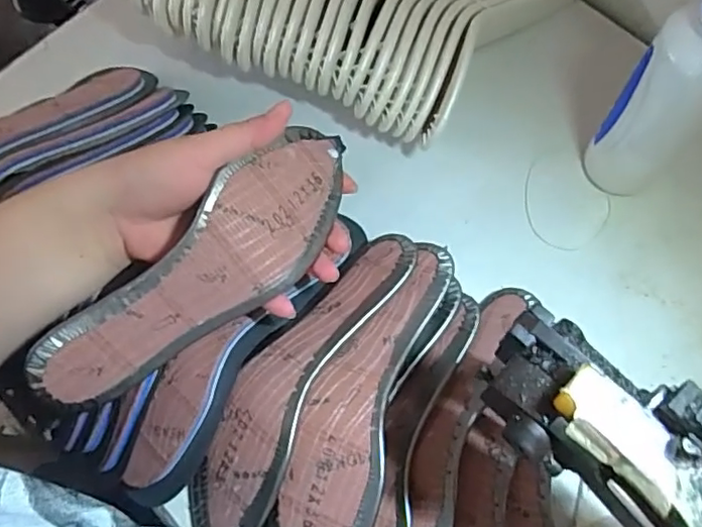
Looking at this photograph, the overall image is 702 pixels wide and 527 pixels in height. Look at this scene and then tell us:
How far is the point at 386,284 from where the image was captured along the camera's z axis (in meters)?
0.390

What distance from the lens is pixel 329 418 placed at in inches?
13.85

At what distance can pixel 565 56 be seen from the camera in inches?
19.54

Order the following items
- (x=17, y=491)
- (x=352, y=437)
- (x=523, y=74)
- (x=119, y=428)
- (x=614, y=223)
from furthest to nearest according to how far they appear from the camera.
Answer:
(x=523, y=74) → (x=614, y=223) → (x=119, y=428) → (x=352, y=437) → (x=17, y=491)

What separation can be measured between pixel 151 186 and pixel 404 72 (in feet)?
0.629

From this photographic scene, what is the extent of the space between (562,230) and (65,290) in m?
0.339

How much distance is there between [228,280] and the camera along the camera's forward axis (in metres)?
0.362

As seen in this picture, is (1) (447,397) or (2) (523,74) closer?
(1) (447,397)

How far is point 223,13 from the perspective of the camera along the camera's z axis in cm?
45.0

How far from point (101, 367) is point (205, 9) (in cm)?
26.3

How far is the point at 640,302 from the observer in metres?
0.415

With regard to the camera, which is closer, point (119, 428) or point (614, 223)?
point (119, 428)

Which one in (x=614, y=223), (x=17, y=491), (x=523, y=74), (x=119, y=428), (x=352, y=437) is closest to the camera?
(x=17, y=491)

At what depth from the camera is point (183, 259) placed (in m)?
0.353

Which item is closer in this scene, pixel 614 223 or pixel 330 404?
pixel 330 404

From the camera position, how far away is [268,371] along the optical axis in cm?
38.0

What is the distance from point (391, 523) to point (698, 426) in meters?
0.195

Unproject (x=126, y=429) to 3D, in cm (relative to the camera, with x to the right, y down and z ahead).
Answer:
(-13.8, 10.4, 38.2)

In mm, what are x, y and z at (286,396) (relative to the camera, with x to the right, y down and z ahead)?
(-38, 81, 363)

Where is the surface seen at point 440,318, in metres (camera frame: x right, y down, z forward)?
(0.061, 0.038, 0.403)

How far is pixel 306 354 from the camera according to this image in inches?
14.90

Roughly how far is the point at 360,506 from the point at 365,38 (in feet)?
1.031

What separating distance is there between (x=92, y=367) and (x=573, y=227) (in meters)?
0.341
